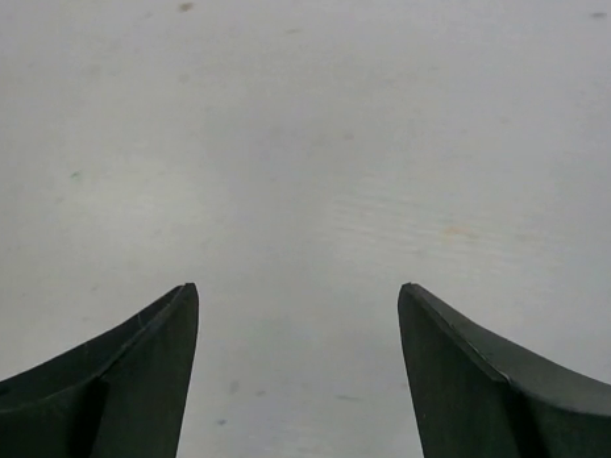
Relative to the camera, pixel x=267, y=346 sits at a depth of 294 millimeters.
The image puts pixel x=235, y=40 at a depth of 313 millimeters.
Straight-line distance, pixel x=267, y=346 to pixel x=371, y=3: 212 millimeters.
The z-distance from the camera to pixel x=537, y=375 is 84 millimeters.
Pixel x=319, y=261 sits 296 millimeters from the camera.
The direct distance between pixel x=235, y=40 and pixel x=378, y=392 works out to 223 millimeters.
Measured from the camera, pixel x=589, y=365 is 278 millimeters away.
